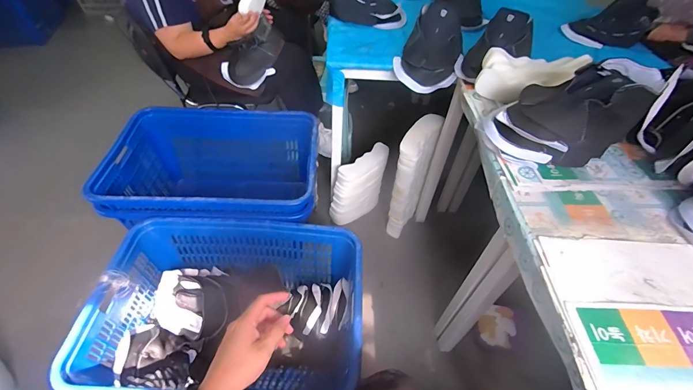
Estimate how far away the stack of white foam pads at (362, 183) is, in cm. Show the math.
Opposite edges: (376, 143), (358, 218)
Actual size: about 35.8 cm
Apparent size = sqrt((376 - 358)^2 + (218 - 143)^2) = 77 px
Focal length: about 330 px
Depth = focal length * actual size / apparent size = 330 * 35.8 / 77 = 153.4 cm
